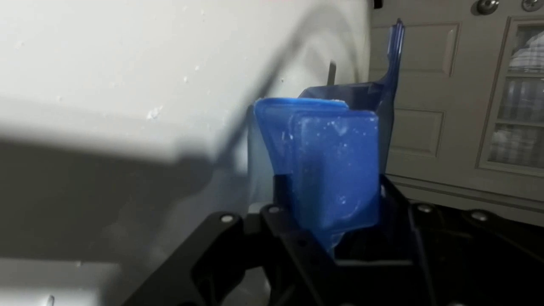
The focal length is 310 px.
Operator: Please tell me the depth of the surface at (272, 166) as seen from the camera. No need to be exact.
Robot: roughly 164 mm
Operator: Give me the range from the camera to the surface at (299, 239). No need to be exact.
Robot: roughly 98 mm
Operator: Find the distance between the surface at (249, 19) and the camera. No need to be exact.
Robot: roughly 180 mm
Operator: Is the surface at (189, 51) farther from the camera than the surface at (469, 75)? Return a boolean.
Robot: false
